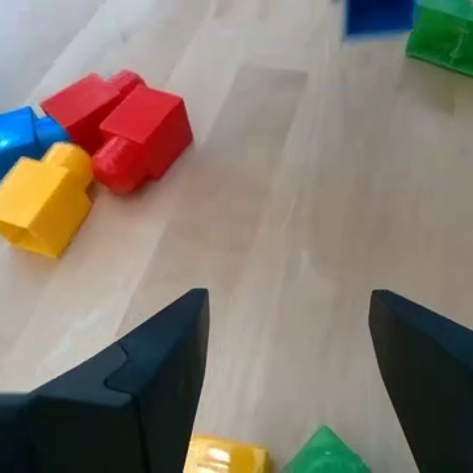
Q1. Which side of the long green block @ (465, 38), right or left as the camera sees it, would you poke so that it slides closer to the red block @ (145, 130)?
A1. Right

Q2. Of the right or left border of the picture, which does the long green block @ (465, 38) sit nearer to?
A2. Right

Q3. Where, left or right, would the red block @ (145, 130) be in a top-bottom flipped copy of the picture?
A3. Left

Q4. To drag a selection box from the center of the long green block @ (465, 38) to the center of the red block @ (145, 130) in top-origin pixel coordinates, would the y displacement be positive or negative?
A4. Positive

